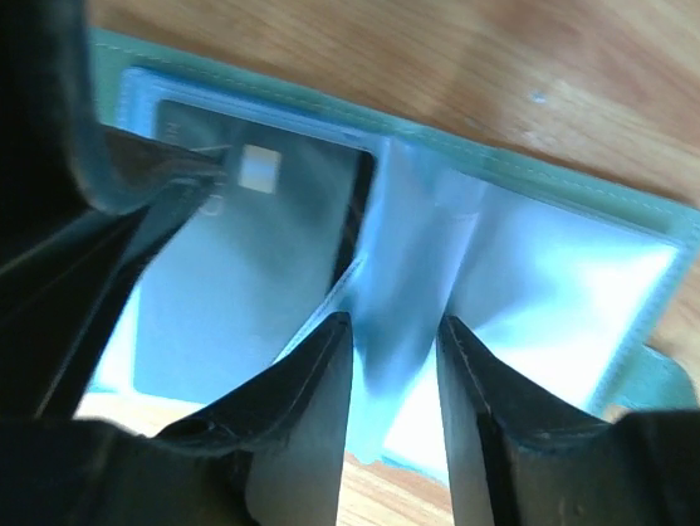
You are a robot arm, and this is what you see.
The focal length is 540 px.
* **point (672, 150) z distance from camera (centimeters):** 12.6
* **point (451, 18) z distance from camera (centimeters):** 12.1
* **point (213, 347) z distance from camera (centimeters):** 15.7
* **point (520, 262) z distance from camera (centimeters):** 13.7
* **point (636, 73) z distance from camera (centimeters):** 12.0
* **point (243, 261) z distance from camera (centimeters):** 14.5
